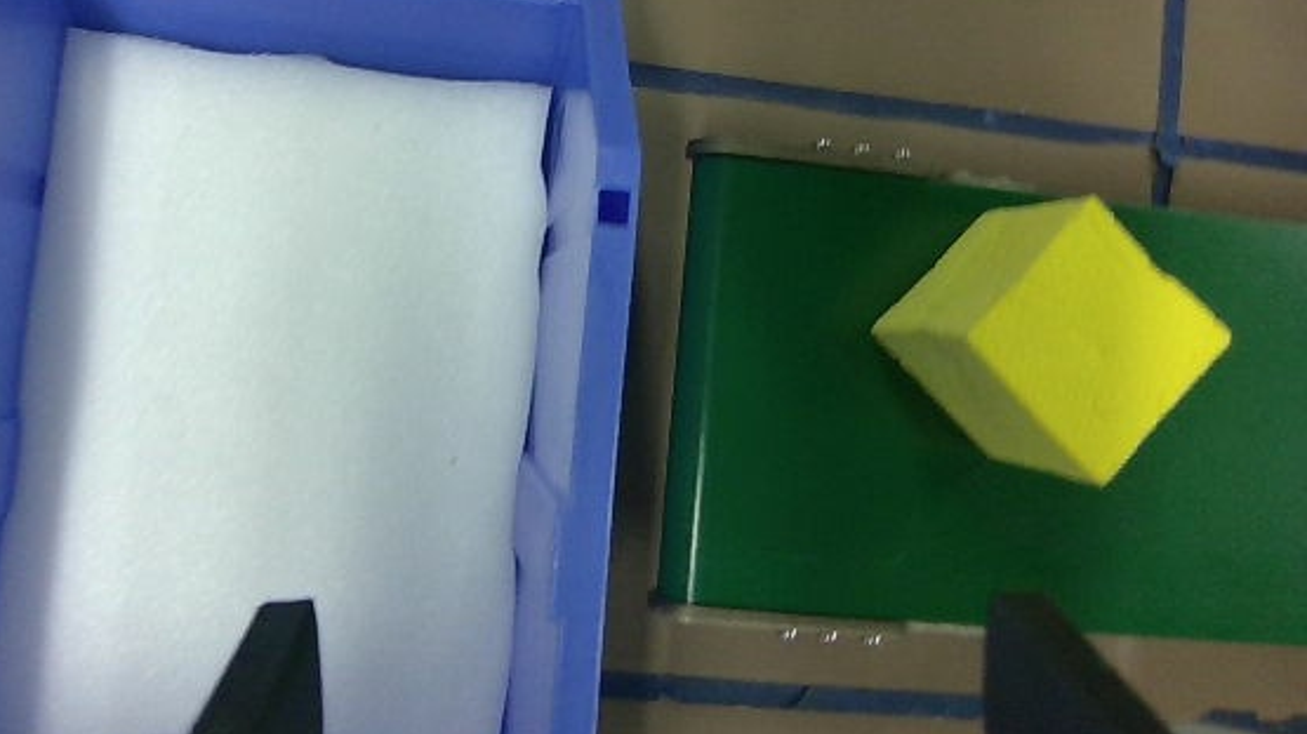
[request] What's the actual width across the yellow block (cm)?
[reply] 8.2
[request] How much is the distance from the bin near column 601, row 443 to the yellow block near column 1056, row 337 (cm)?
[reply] 13.4
